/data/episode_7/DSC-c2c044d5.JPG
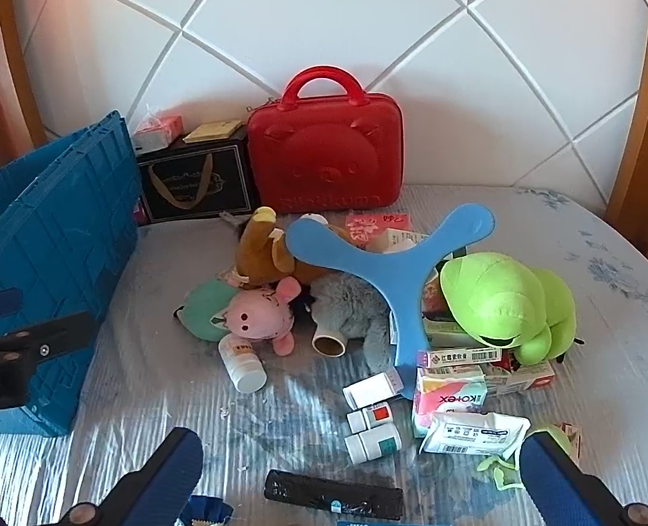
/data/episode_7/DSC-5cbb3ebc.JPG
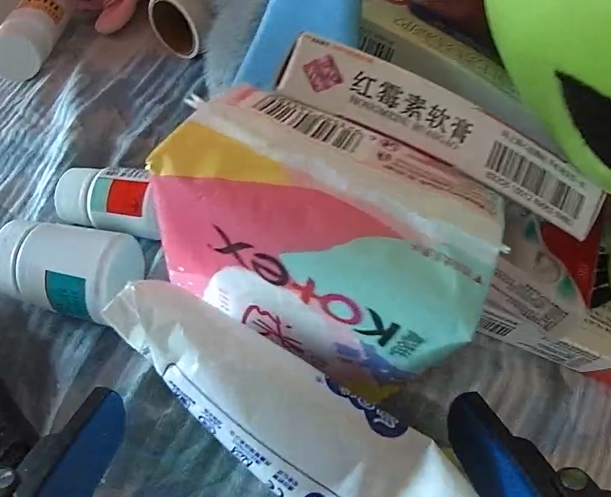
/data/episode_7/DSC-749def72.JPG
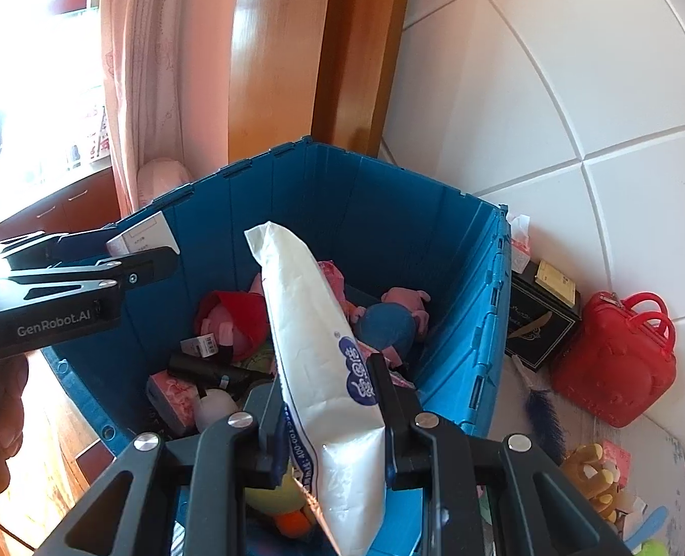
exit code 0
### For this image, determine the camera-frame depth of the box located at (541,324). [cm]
53.2 cm

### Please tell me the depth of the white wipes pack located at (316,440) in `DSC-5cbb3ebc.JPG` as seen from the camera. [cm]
7.1 cm

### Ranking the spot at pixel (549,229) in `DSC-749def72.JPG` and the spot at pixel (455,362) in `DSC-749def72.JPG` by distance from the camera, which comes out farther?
The spot at pixel (549,229) in `DSC-749def72.JPG`

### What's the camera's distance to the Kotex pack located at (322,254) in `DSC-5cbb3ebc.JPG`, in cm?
7.3 cm

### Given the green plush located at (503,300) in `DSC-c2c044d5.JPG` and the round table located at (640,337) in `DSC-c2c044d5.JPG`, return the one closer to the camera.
The green plush

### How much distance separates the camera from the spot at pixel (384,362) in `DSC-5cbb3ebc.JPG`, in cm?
8.1 cm

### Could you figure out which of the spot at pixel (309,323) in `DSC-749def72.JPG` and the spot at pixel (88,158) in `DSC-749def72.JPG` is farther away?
The spot at pixel (88,158) in `DSC-749def72.JPG`

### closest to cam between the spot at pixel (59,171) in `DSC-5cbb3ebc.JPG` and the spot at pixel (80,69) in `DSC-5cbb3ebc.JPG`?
The spot at pixel (59,171) in `DSC-5cbb3ebc.JPG`

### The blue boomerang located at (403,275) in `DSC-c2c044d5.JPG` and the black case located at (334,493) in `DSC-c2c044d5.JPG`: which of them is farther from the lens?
The blue boomerang

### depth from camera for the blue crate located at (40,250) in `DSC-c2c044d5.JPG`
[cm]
40.3 cm

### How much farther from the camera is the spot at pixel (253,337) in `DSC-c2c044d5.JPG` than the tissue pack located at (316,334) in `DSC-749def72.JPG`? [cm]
37.4 cm

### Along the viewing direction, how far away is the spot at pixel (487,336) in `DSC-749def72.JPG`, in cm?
23.9 cm

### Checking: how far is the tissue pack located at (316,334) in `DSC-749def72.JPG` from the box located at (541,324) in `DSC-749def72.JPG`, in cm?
60.4 cm

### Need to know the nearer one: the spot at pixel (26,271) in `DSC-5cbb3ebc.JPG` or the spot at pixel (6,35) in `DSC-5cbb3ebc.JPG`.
The spot at pixel (26,271) in `DSC-5cbb3ebc.JPG`

